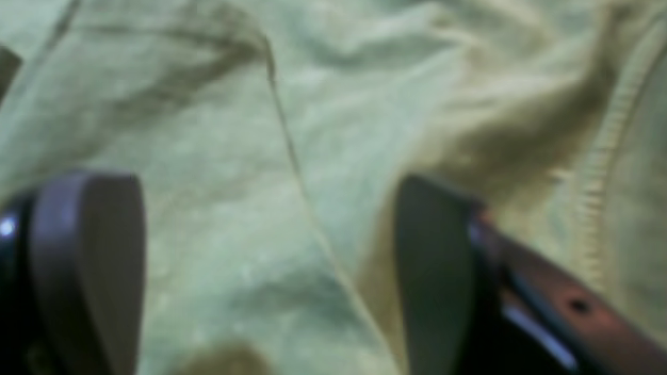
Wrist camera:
please estimate depth for the surface at x=538, y=45
Answer:
21.1 centimeters
How far does the surface at x=598, y=27 lie from the point of view of this shot?
Answer:
21.5 centimeters
Which of the surface at x=270, y=117 and the surface at x=595, y=3 is the camera farther from?
Answer:
The surface at x=595, y=3
Please report the distance between the lens and the surface at x=506, y=18.
Answer:
21.5 centimeters
At what distance from the camera does the surface at x=545, y=71 appear?
Answer:
20.3 centimeters
How much distance separates the camera from the surface at x=635, y=58?
Answer:
21.2 centimeters
